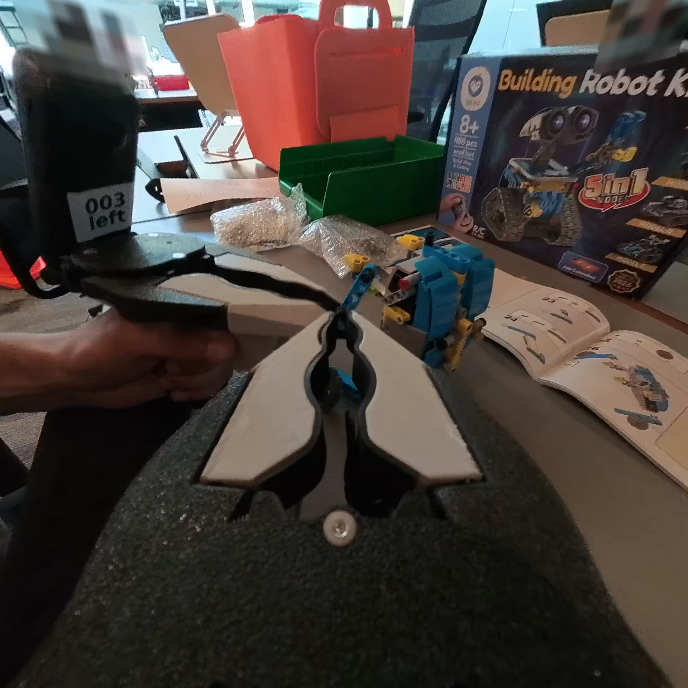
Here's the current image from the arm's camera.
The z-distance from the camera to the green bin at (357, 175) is 440 mm.
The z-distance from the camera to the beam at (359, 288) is 151 mm.
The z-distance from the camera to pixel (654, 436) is 221 mm.
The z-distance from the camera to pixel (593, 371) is 260 mm.
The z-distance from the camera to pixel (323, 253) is 427 mm.
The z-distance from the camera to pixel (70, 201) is 149 mm.
